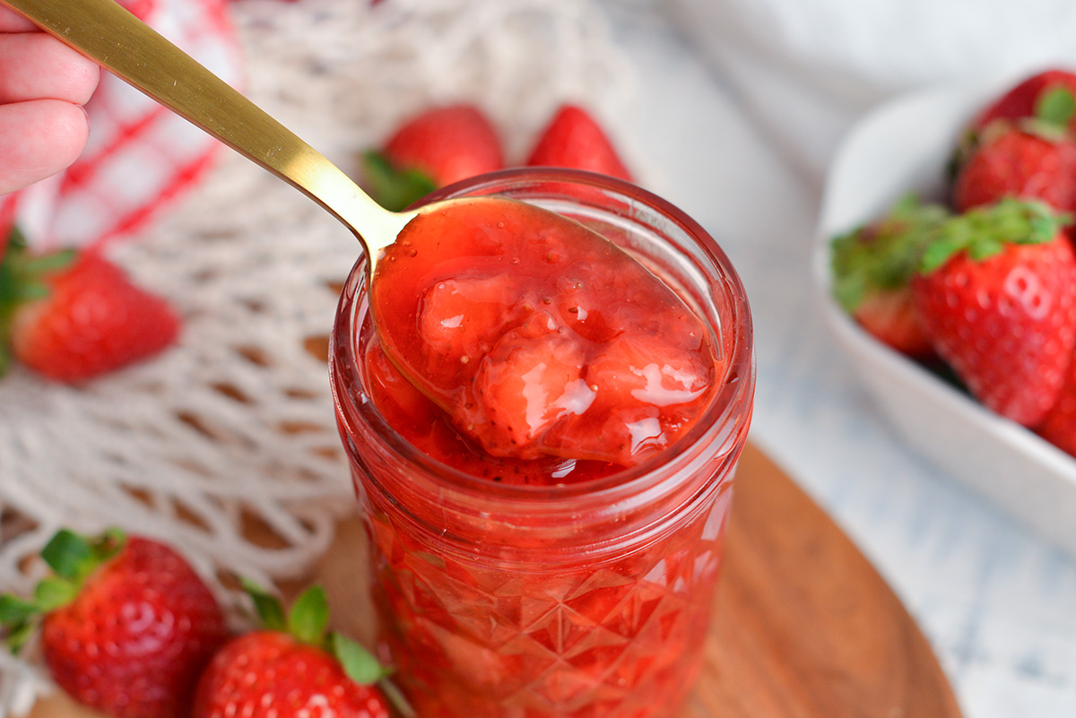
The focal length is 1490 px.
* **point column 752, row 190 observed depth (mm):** 429
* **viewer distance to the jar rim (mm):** 220
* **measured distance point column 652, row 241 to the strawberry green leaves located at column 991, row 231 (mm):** 95
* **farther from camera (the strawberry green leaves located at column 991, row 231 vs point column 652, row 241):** strawberry green leaves located at column 991, row 231
